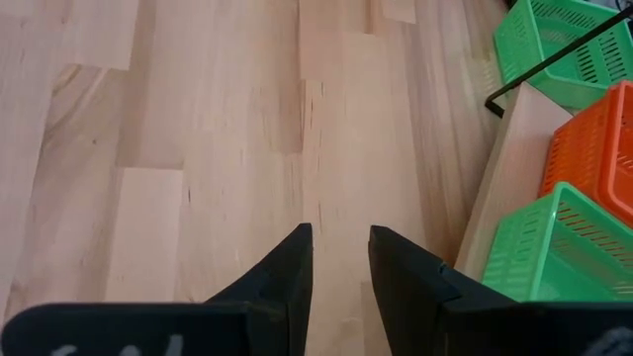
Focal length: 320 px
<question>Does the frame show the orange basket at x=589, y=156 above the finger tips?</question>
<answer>yes</answer>
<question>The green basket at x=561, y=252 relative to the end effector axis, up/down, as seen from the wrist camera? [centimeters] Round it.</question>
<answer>down by 9 cm</answer>
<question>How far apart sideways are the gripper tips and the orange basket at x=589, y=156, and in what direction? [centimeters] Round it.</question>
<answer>right by 20 cm</answer>
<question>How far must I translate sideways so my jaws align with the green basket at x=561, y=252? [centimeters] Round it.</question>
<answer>right by 19 cm</answer>
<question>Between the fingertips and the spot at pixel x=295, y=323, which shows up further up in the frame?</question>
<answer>the fingertips</answer>
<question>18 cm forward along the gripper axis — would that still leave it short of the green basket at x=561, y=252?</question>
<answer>no</answer>
